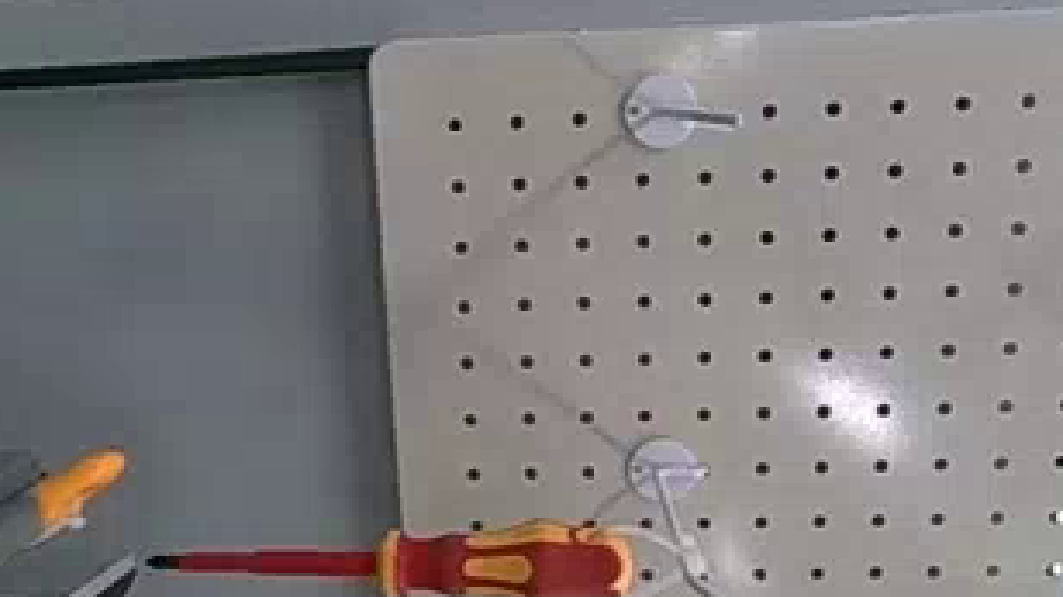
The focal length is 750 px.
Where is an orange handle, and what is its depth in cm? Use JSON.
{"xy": [543, 564], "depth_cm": 28.8}
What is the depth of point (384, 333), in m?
0.40
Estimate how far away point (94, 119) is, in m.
0.39
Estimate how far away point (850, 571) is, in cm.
37.9
